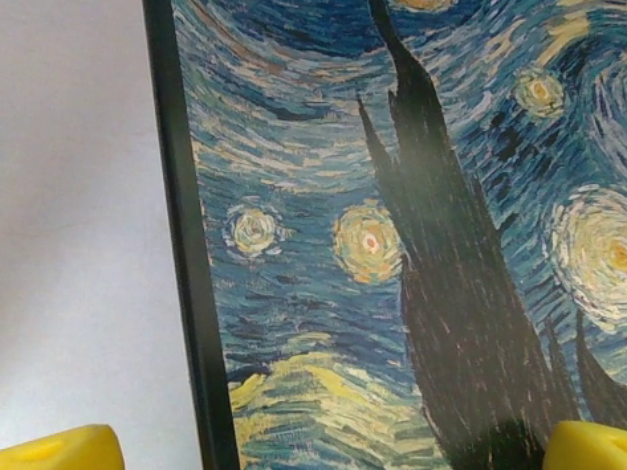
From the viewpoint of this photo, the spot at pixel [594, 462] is 76 millimeters away.
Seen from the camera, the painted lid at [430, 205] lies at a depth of 101 millimeters.
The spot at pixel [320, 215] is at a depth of 97 millimeters.
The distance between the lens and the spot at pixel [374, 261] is 96 millimeters.
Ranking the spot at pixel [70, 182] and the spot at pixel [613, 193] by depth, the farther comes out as the spot at pixel [70, 182].
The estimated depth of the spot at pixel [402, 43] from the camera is 111 millimeters.
